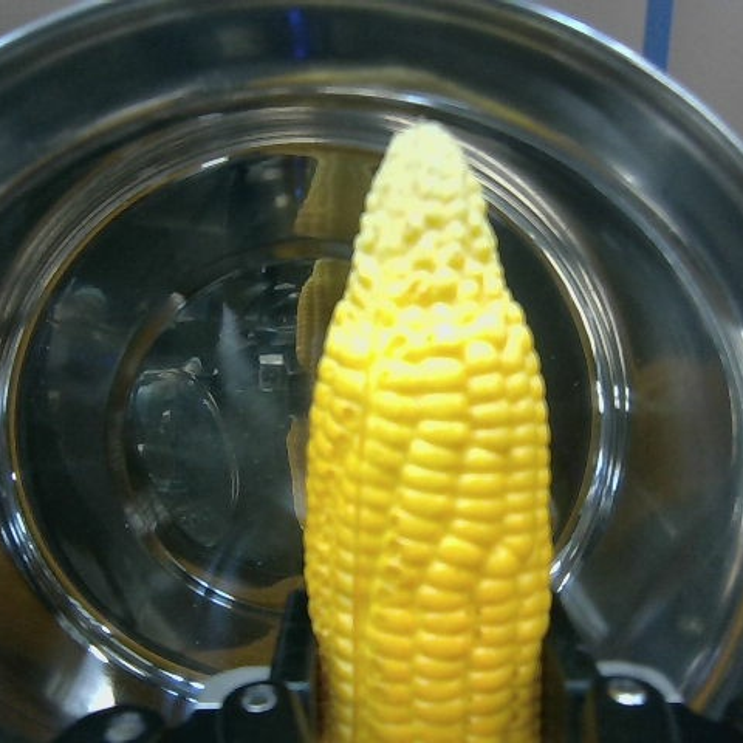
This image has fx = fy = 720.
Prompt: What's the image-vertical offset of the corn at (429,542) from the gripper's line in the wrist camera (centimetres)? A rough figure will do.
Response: 3 up

